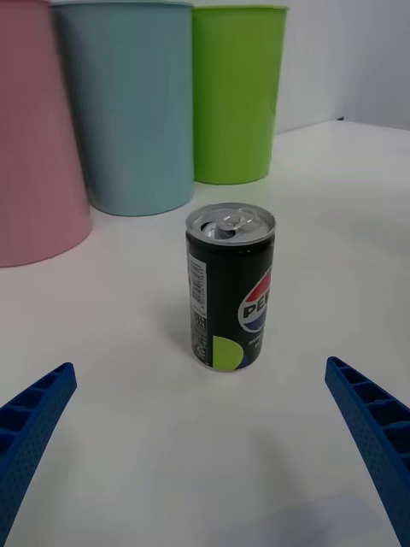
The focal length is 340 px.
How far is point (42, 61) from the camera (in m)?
0.291
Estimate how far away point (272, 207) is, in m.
0.455
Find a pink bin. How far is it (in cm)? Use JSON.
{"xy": [43, 200], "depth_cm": 33.1}
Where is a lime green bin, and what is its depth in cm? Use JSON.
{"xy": [237, 63], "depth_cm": 43.0}
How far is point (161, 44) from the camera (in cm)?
34.4
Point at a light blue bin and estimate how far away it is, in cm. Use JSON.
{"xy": [130, 84], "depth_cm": 35.1}
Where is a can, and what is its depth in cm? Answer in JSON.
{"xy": [230, 259], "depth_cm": 17.9}
